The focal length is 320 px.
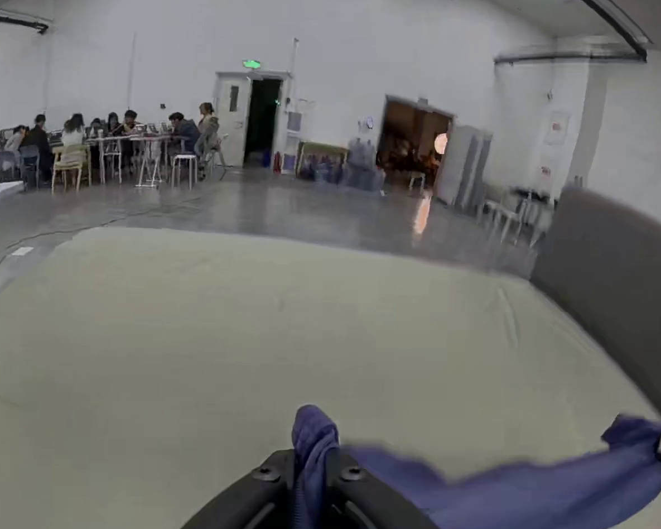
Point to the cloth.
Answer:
(309,470)

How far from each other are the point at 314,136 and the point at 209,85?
8.394ft

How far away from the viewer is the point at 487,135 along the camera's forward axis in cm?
588.7

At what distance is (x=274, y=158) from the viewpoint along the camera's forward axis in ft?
22.209

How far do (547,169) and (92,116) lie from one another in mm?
10313

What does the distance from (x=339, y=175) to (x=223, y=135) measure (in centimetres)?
273.9

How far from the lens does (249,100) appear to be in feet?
20.524

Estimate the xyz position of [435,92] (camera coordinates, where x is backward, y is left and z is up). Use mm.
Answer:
(-6240, -2365, 3908)

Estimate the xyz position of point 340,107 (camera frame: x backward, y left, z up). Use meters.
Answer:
(-6.387, -0.264, 3.427)

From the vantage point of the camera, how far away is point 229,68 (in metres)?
5.718

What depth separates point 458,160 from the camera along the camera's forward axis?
6460 mm

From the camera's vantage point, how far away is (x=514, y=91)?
5943 millimetres

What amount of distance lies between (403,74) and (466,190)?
2.867 m

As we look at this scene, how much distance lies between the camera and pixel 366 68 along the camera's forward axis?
19.787 feet

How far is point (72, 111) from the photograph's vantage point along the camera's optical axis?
5108mm
